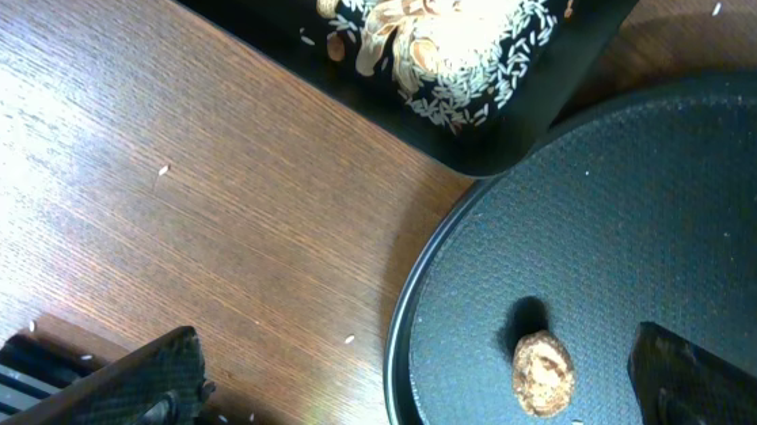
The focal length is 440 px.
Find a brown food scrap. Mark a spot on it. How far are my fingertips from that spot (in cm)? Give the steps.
Where the fingertips would meet: at (417, 349), depth ≈ 9.5 cm
Brown food scrap: at (541, 371), depth ≈ 26.4 cm
Forward = object depth - fingertip depth = 26.4 - 9.5 = 16.9 cm
Right of the fingertips ≈ 7.3 cm
Down from the fingertips ≈ 7.4 cm
Straight-line distance = √(forward² + right² + down²) = √(16.9² + 7.3² + 7.4²) = 19.8 cm
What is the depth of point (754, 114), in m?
0.234
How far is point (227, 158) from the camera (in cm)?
22.9
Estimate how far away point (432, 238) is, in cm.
23.7
